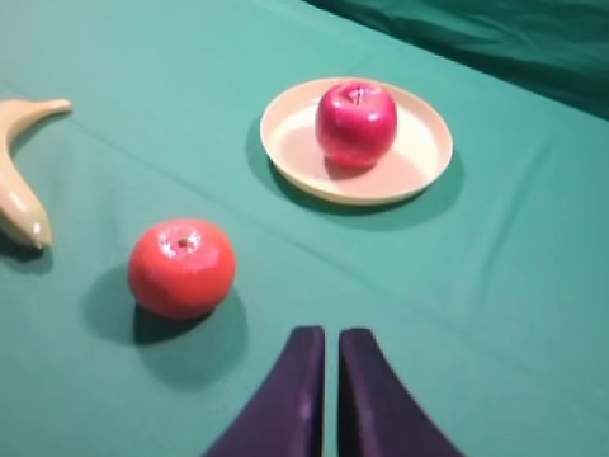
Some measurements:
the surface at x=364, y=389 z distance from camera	93 mm
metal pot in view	no
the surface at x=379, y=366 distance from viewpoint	101 mm
